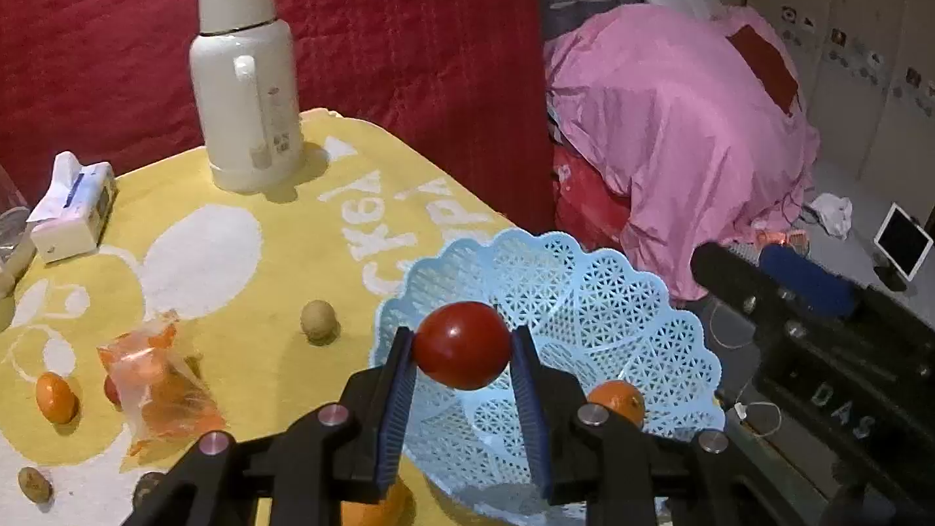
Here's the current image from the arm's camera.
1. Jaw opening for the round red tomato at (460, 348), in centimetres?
2.8 cm or so.
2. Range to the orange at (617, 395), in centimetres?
21.3 cm.
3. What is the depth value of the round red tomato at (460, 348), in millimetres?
110 mm, roughly.
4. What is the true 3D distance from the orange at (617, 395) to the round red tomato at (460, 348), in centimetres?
Just about 15.2 cm.
